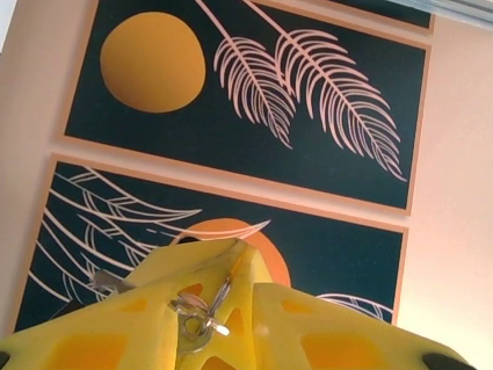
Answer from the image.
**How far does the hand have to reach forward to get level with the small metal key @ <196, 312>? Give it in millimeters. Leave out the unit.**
7

